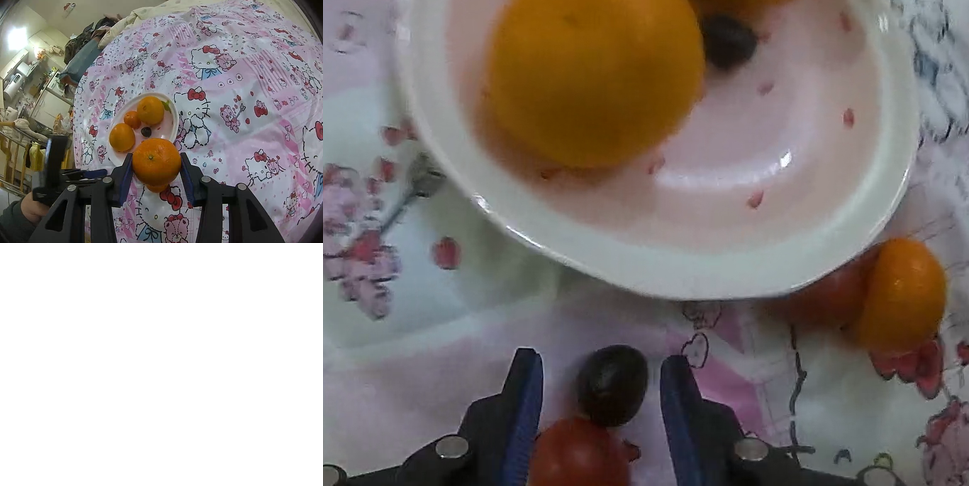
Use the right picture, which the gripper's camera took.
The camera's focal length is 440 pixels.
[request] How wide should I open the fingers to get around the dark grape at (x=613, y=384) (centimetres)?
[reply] 2.2 centimetres.
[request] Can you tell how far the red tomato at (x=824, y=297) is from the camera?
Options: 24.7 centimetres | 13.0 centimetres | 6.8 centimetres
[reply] 13.0 centimetres
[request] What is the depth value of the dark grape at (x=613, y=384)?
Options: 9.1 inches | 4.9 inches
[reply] 4.9 inches
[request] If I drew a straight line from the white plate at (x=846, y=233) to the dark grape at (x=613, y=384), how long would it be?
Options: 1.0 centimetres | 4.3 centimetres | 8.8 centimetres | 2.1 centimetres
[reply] 8.8 centimetres
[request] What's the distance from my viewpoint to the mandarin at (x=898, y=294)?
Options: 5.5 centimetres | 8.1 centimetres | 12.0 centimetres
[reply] 12.0 centimetres
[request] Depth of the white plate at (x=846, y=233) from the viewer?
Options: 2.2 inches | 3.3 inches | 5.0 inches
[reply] 5.0 inches
